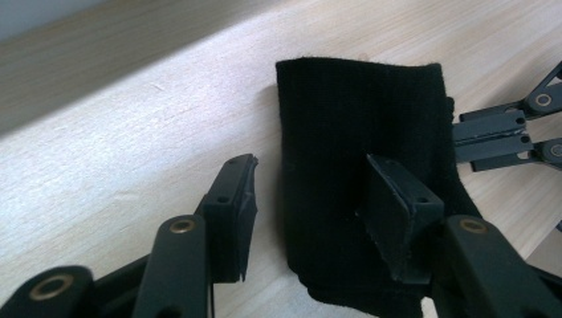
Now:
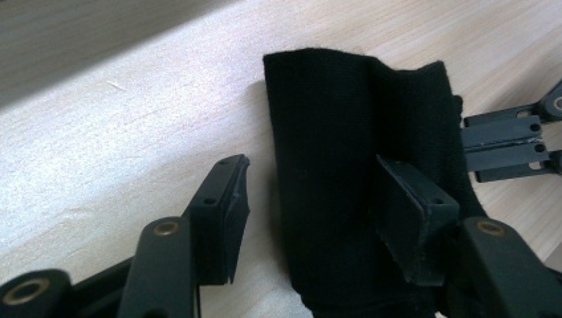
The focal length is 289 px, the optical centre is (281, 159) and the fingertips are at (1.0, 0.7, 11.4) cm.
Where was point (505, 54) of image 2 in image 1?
[496, 60]
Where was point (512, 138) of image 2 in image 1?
[501, 130]
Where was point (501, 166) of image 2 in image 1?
[493, 156]
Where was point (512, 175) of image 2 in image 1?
[502, 164]
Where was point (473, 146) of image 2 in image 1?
[469, 138]
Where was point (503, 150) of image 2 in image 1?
[493, 142]
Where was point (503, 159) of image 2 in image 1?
[494, 150]
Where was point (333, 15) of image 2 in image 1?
[342, 25]
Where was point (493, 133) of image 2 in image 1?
[485, 126]
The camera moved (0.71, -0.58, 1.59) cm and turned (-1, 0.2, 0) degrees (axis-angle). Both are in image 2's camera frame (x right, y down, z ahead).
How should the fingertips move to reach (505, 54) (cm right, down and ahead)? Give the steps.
Same point in image 1: (496, 60)
Lens distortion: small
With the camera's turn undone = (496, 60) rotated by (1, -0.2, 0) degrees = (496, 55)
Shift in x = 496 - 505 = -9 px, too small to triangulate
Estimated depth ~ 16.5 cm
Right of the camera ~ 13.0 cm
Down from the camera ~ -6.0 cm
From the fingertips = (right, down, depth) - fingertips = (13.0, -6.0, 16.5) - (1.0, 0.7, 11.4) = (12.0, -6.7, 5.1) cm
If I closed now, would that point be between the fingertips? no
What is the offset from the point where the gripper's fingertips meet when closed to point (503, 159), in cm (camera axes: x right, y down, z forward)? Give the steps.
Same point in image 1: (494, 150)
Lens distortion: small, but the parallax is too slight for a reliable depth
Estimated depth ~ 12.8 cm
Right of the camera = (x - centre x) * depth / focal length = (503 - 281) * 12.8 / 289 = 9.8 cm
Down from the camera = (y - centre y) * depth / focal length = (159 - 159) * 12.8 / 289 = 0.0 cm
From the fingertips = (right, down, depth) - fingertips = (9.8, 0.0, 12.8) - (1.0, 0.7, 11.4) = (8.8, -0.7, 1.4) cm
If I closed now, would that point be between the fingertips? no
